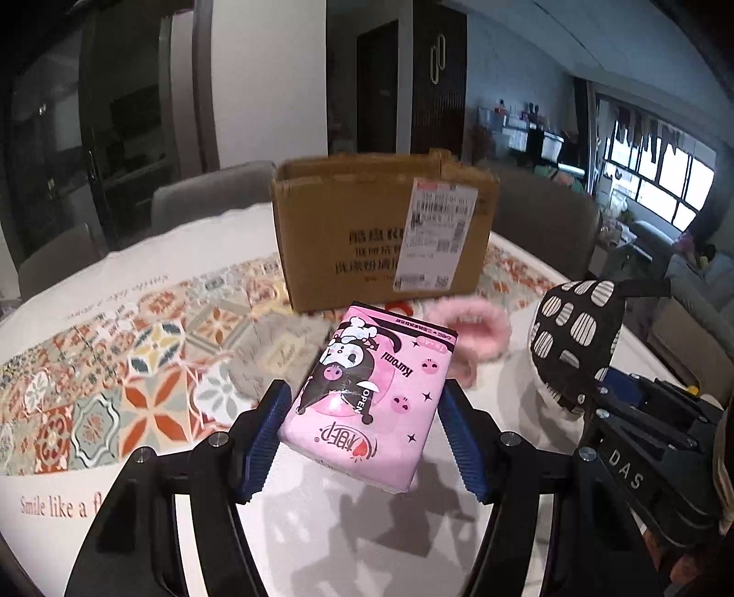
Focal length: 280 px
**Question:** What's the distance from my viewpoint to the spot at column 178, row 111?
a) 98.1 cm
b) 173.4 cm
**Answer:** a

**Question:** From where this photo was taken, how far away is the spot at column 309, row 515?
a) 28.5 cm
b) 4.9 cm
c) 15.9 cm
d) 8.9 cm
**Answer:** c

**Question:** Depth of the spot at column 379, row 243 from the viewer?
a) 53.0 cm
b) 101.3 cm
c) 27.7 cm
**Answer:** c

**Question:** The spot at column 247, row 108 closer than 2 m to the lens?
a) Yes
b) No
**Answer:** a

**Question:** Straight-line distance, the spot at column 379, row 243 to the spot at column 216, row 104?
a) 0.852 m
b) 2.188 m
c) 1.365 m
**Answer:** c

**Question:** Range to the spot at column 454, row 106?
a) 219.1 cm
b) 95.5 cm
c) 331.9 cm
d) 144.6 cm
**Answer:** a

